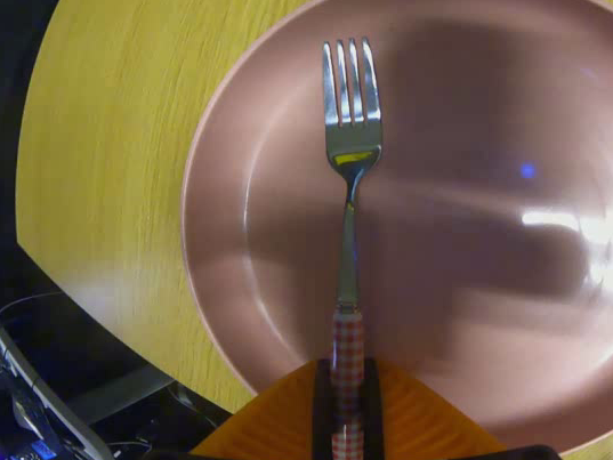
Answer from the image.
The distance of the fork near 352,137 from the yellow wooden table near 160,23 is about 7 inches.
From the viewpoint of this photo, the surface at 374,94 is 5 inches away.
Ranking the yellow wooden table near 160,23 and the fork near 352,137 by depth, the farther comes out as the yellow wooden table.
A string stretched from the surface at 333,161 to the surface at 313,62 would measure 2 inches.
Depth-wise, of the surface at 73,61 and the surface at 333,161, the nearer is the surface at 333,161.
